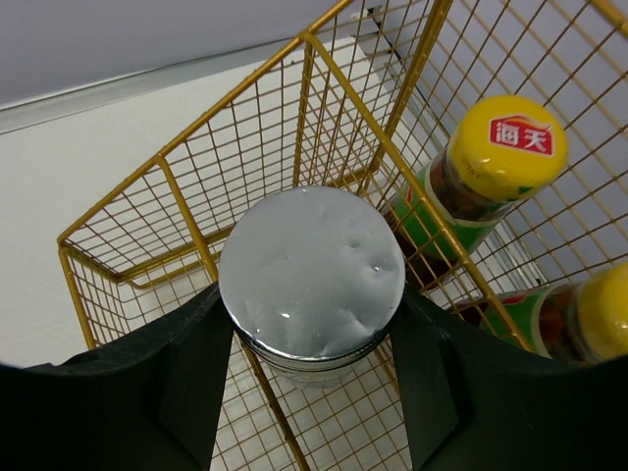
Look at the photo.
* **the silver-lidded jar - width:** 2 inches
